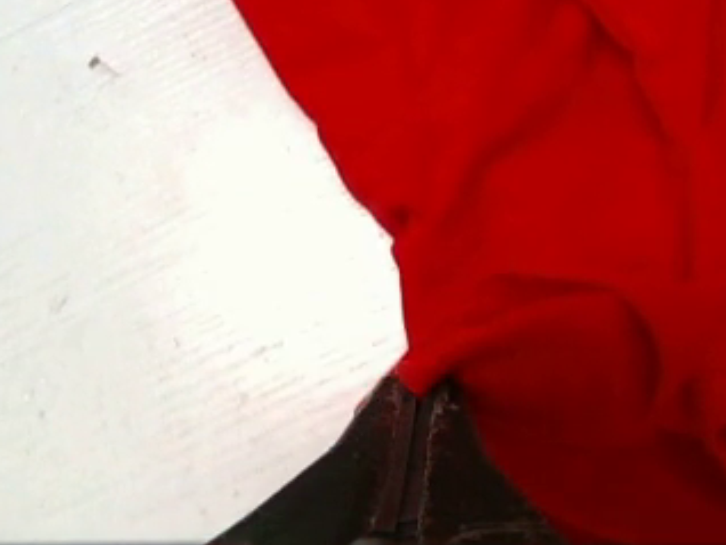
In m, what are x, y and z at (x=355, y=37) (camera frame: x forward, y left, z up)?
(0.260, 0.002, 0.067)

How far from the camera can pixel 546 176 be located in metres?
0.251

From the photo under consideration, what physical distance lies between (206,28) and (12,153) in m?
0.075

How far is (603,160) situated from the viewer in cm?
25.2

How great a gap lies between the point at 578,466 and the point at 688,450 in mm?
31

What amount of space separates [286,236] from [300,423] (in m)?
0.058

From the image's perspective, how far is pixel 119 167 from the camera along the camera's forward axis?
0.959 feet

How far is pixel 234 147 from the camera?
0.937ft

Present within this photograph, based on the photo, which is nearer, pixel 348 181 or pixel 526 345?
pixel 526 345

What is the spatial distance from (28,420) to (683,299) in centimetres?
20.7

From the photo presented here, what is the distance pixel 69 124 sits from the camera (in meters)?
0.296

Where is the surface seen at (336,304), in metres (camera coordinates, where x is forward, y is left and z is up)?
(0.278, 0.007, -0.010)

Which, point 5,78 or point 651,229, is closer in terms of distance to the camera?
point 651,229

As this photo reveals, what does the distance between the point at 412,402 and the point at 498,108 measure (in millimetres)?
136

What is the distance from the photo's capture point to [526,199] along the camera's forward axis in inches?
9.86

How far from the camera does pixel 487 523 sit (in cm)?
8.5

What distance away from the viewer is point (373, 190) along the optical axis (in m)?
0.260

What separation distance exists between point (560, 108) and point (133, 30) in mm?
137

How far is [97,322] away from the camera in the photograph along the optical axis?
293 millimetres

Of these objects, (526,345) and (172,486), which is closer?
(526,345)

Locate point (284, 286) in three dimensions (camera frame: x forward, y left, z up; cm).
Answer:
(28.1, 2.4, -0.4)
